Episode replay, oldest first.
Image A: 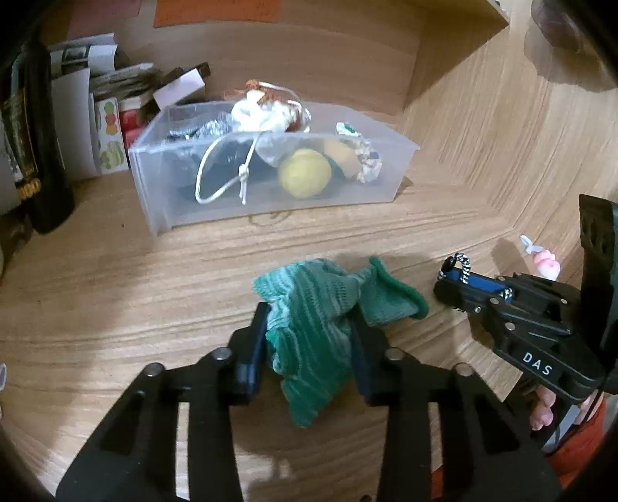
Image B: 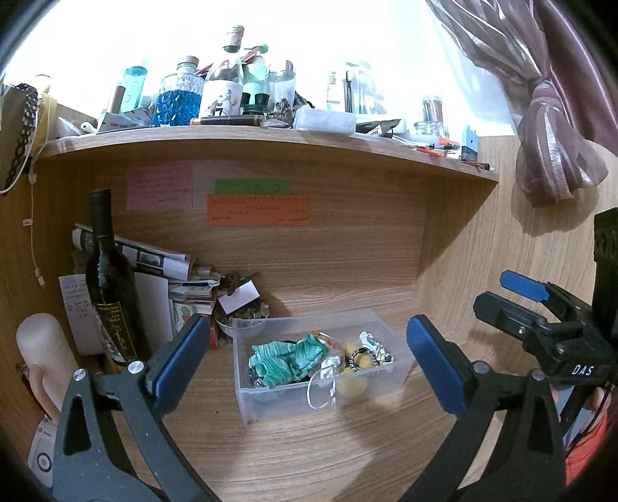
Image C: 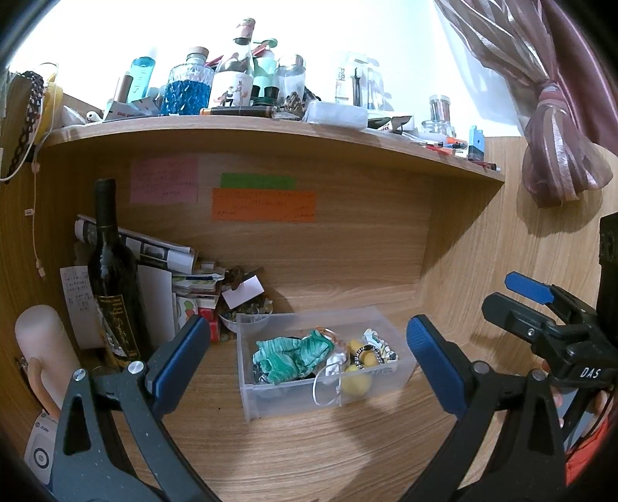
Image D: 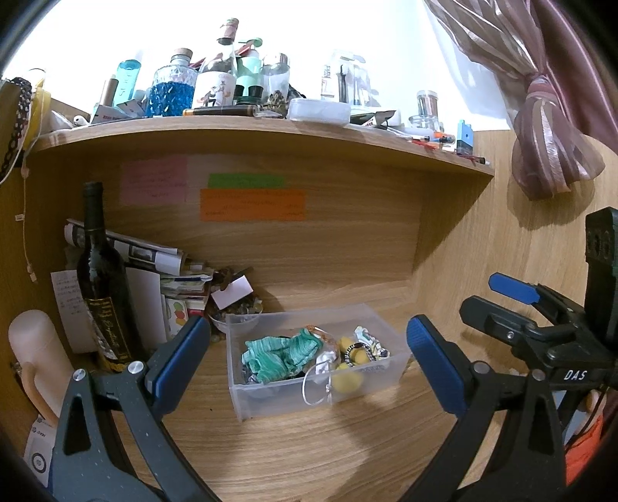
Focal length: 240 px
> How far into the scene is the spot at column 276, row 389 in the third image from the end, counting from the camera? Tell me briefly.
Maybe 236 mm.
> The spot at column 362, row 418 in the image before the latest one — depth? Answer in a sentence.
The camera is 260 mm from the spot at column 362, row 418 in the image before the latest one.
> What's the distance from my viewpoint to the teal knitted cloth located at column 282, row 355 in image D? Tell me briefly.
About 266 mm.
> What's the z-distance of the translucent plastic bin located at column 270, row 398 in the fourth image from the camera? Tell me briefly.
Roughly 239 mm from the viewpoint.
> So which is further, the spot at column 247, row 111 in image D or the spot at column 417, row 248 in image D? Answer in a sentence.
My answer is the spot at column 417, row 248 in image D.
